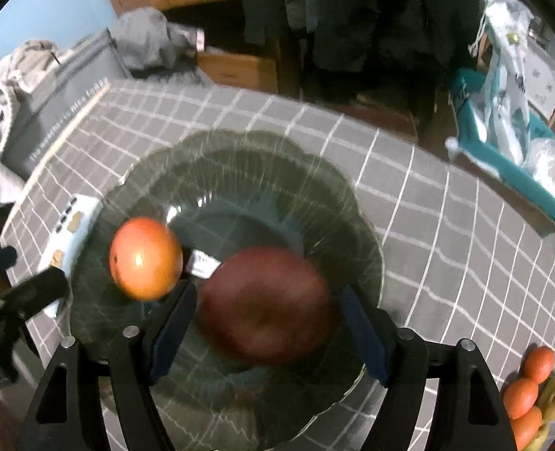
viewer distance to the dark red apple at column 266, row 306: 11.7 cm
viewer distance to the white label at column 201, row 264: 19.0 cm
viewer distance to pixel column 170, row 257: 15.8 cm
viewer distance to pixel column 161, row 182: 22.9 cm
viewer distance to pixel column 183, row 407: 13.6 cm
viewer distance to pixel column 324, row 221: 16.3 cm
